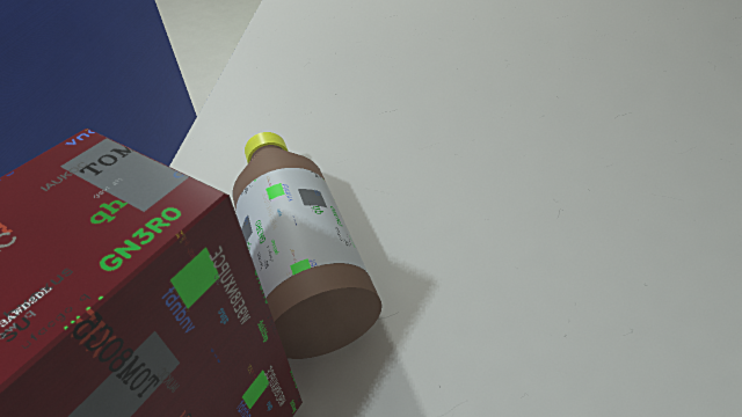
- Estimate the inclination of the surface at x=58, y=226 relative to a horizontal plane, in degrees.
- approximately 0 degrees
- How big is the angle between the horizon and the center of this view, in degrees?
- approximately 46 degrees
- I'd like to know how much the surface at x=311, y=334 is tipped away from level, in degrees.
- approximately 90 degrees
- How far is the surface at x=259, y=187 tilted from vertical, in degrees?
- approximately 65 degrees
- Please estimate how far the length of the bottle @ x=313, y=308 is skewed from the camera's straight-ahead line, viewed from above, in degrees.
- approximately 20 degrees
